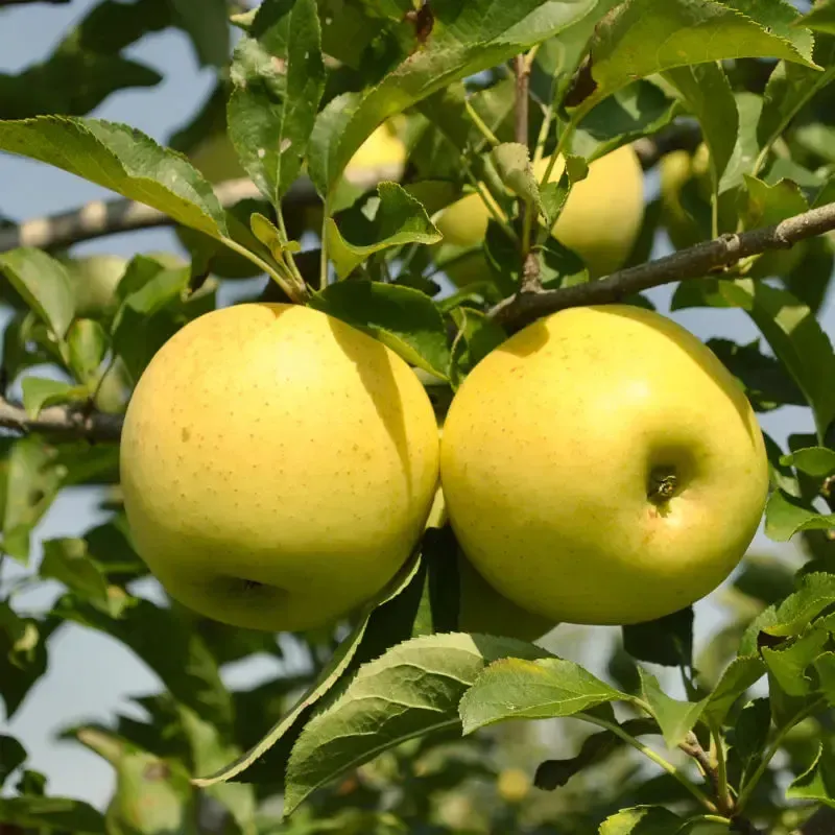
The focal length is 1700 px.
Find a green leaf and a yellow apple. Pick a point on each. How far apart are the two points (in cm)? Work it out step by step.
Green leaf: pixel (392, 706), depth: about 38.9 cm
Yellow apple: pixel (603, 468), depth: about 38.1 cm
Difference in the image plane: about 7.2 cm
Depth difference = 38.9 - 38.1 = 0.8 cm
Total distance = sqrt(difference in the image plane^2 + depth difference^2) = sqrt(7.2^2 + 0.8^2) = 7.2 cm
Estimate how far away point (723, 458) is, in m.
0.394
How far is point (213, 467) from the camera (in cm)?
37.9
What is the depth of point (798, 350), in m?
0.451
